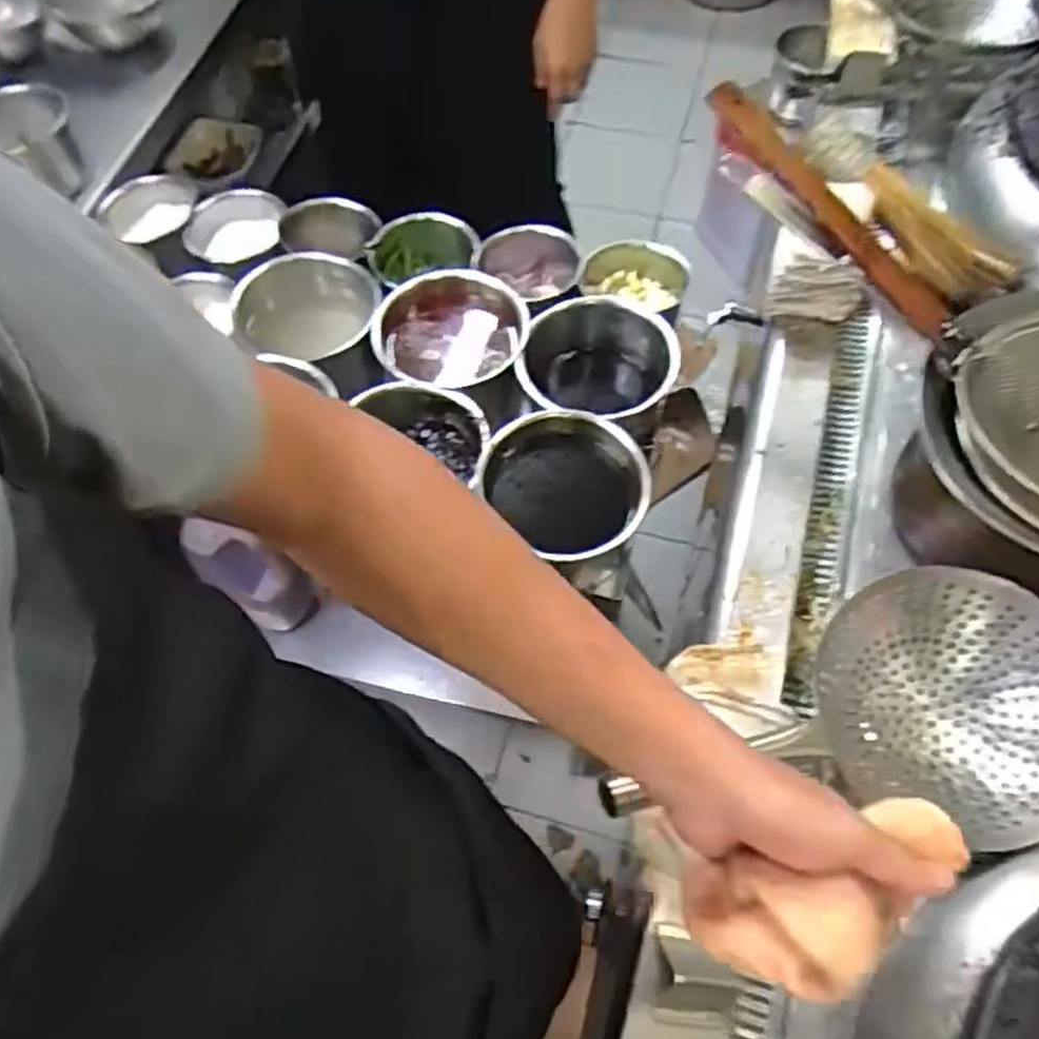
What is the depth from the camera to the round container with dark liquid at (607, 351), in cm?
88.5
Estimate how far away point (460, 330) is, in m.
0.847
